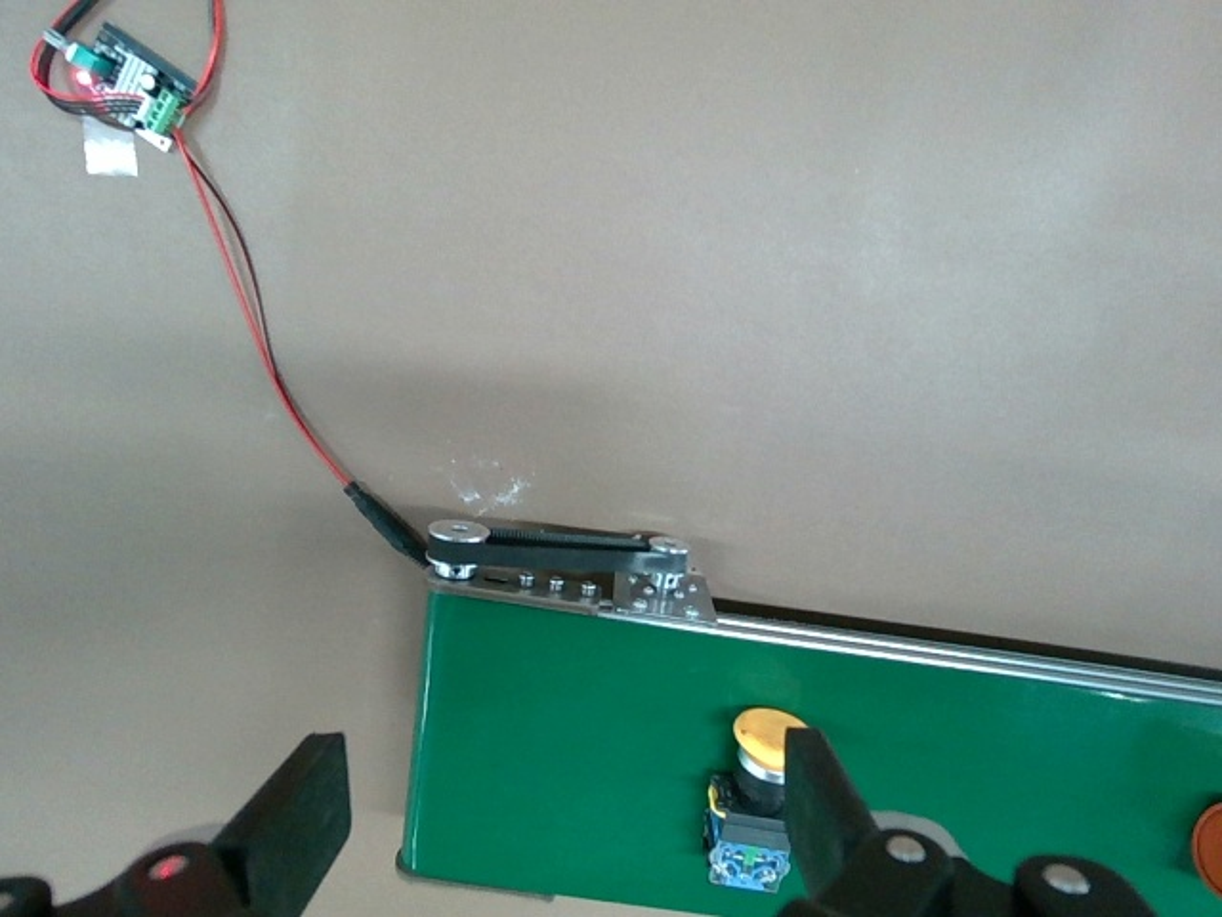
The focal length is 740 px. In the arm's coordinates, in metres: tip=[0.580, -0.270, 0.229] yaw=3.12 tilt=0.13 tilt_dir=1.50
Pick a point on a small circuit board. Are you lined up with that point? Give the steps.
Small circuit board: at (121, 67)
Going straight down, the gripper lands at: (600, 489)
Offset right in the image ≈ -0.219 m
Offset up in the image ≈ 0.210 m
Image right, in the arm's axes = (cos(yaw), sin(yaw)) = (cos(3.12), sin(3.12)) = (-1.000, 0.022)
Image up, in the arm's axes = (-sin(yaw), cos(yaw)) = (-0.022, -1.000)
Move = offset right × image right + offset up × image up = -0.219 × (-1.000, 0.022) + 0.210 × (-0.022, -1.000) = (0.214, -0.215) m
New position = tip + move = (0.580, -0.270) + (0.214, -0.215) = (0.794, -0.485) m
Distance to move = √(0.214² + (-0.215)²) = 0.303 m
Lined up (within 0.02 m)? 0.303 ≥ 0.02, so no
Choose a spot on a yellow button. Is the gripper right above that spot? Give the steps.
Yellow button: at (760, 726)
Going straight down, the gripper lands at: (600, 489)
Offset right in the image ≈ 0.073 m
Offset up in the image ≈ -0.092 m
Image right, in the arm's axes = (cos(yaw), sin(yaw)) = (cos(3.12), sin(3.12)) = (-1.000, 0.022)
Image up, in the arm's axes = (-sin(yaw), cos(yaw)) = (-0.022, -1.000)
Move = offset right × image right + offset up × image up = 0.073 × (-1.000, 0.022) + (-0.092) × (-0.022, -1.000) = (-0.071, 0.094) m
New position = tip + move = (0.580, -0.270) + (-0.071, 0.094) = (0.509, -0.176) m
Distance to move = √((-0.071)² + 0.094²) = 0.118 m
Lined up (within 0.02 m)? 0.118 ≥ 0.02, so no
